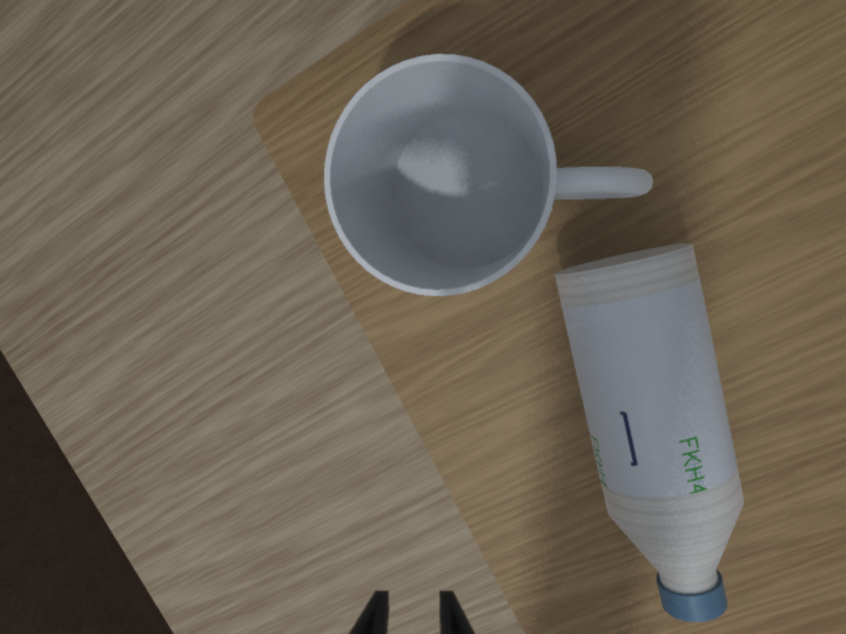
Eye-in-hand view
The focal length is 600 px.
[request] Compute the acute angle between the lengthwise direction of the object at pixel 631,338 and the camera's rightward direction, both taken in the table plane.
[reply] 76°
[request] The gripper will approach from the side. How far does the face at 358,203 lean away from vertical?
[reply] 2°
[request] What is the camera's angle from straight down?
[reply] 14°
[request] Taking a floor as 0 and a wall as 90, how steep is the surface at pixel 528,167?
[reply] 0°
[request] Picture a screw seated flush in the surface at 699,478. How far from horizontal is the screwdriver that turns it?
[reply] 71°
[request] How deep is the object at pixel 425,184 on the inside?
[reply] 8.4 centimeters
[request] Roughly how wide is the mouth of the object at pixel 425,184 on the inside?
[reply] 8.7 centimeters
